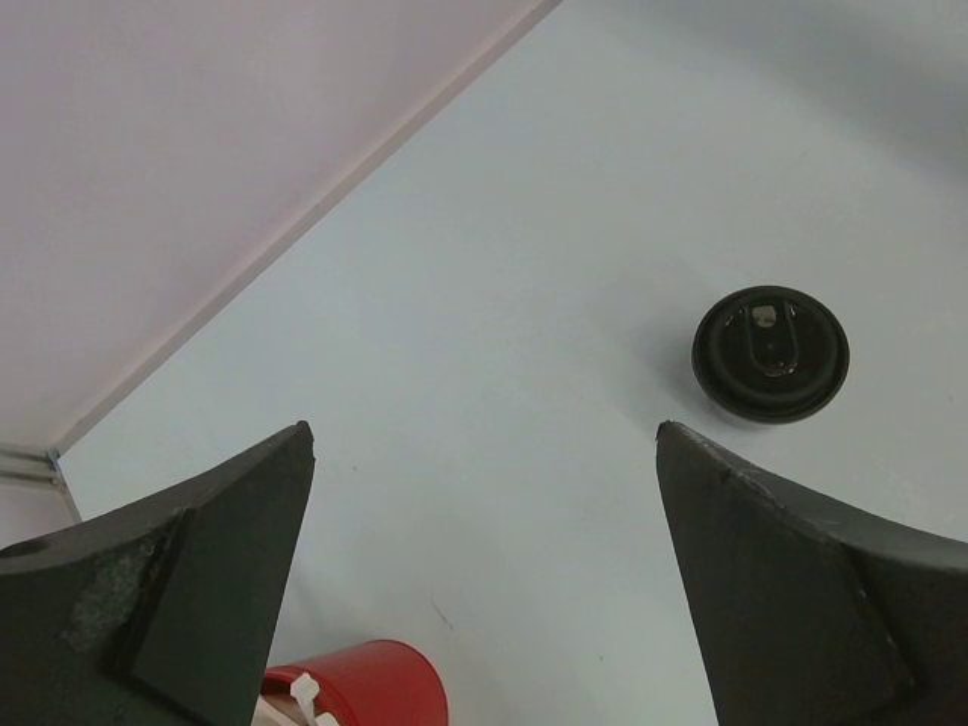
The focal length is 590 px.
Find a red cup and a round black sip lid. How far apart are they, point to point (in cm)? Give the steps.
Red cup: pixel (374, 684), depth: about 37.4 cm
Round black sip lid: pixel (772, 354), depth: about 35.8 cm
Offset across the image: about 32.3 cm
Depth offset = 37.4 - 35.8 = 1.6 cm
Distance = sqrt(offset across the image^2 + depth offset^2) = sqrt(32.3^2 + 1.6^2) = 32.3 cm
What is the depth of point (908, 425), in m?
0.416
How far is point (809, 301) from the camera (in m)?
0.365
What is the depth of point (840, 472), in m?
0.419
